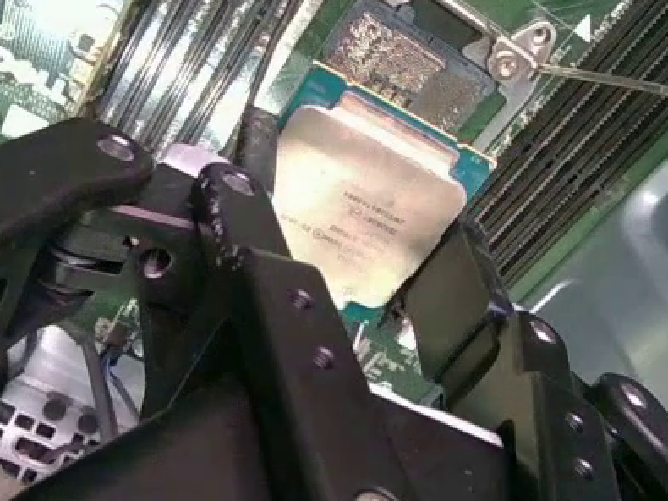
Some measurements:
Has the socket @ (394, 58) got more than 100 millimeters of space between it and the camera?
yep

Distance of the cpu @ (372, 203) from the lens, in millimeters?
144

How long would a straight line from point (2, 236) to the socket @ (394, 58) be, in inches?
6.0

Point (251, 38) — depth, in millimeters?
202

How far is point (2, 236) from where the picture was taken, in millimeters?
76

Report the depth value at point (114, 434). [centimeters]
23.6

